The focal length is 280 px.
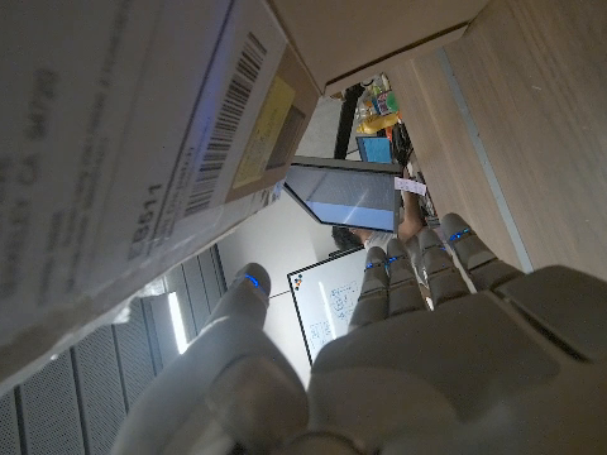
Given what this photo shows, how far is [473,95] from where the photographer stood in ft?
0.792

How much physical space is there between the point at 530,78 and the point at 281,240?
7.230 ft

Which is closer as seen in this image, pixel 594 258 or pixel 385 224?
pixel 594 258

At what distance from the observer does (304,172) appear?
736mm

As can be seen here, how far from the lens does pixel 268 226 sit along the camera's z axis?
2.396 m

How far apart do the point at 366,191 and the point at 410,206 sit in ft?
2.199

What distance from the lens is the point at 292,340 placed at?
2176mm

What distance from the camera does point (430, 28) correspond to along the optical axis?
20.4 cm

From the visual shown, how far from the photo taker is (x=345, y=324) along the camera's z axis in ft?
6.166

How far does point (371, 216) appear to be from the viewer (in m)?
1.020

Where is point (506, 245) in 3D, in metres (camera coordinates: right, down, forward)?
(0.206, 0.017, 0.260)

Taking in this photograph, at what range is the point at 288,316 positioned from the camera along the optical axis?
221.9 cm

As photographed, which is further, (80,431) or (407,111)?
(80,431)

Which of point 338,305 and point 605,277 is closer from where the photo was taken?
point 605,277

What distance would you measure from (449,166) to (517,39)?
0.669 ft

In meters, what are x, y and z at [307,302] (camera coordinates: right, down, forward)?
(0.040, 0.498, 1.996)

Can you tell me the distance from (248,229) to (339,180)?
71.17 inches

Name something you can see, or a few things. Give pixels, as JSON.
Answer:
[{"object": "labelled cardboard wall", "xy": [82, 151]}]
